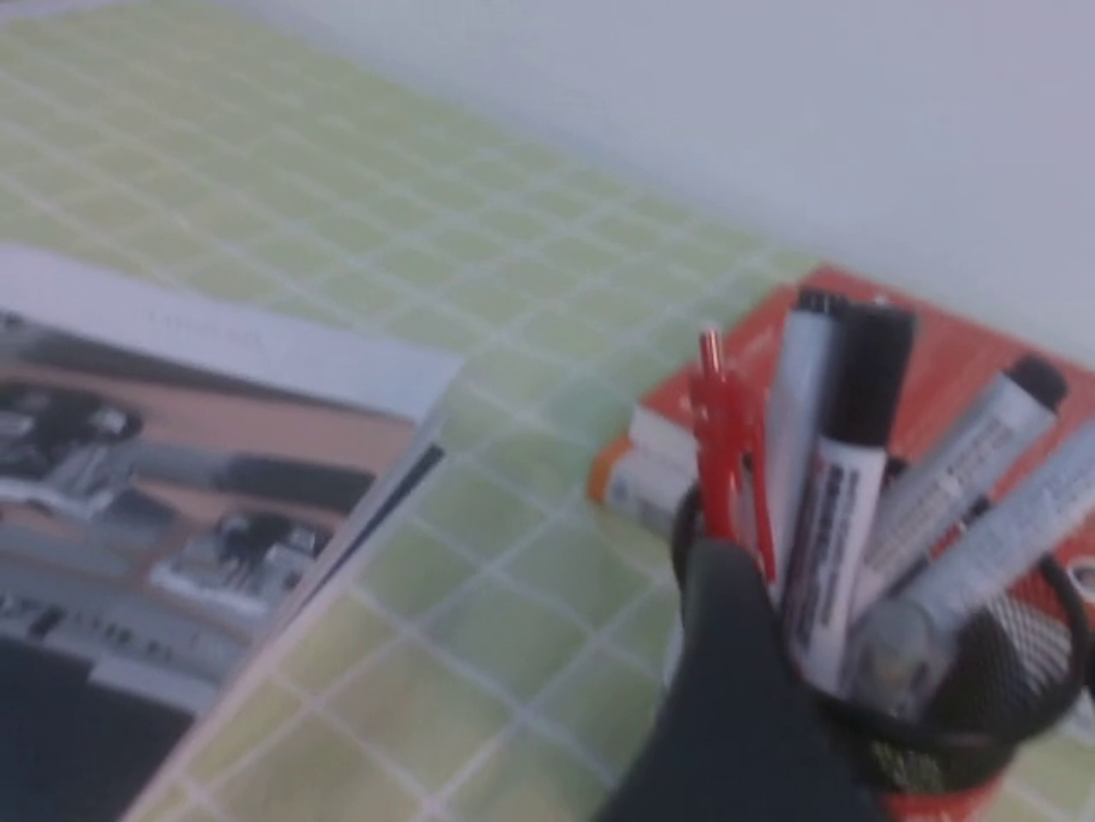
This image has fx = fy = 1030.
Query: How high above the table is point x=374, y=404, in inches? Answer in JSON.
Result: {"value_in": 1.2}
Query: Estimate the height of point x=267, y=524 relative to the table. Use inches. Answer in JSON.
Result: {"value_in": 1.2}
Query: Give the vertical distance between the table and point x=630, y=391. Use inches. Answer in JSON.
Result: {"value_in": 0.0}
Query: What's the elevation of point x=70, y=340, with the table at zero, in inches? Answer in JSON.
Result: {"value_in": 1.1}
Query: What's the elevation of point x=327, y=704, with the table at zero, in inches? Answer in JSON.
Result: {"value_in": 0.0}
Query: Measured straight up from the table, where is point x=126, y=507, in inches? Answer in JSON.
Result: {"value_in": 1.2}
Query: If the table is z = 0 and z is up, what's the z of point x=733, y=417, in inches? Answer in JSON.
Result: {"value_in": 4.9}
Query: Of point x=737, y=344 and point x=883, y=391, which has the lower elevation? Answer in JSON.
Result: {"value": "point x=737, y=344"}
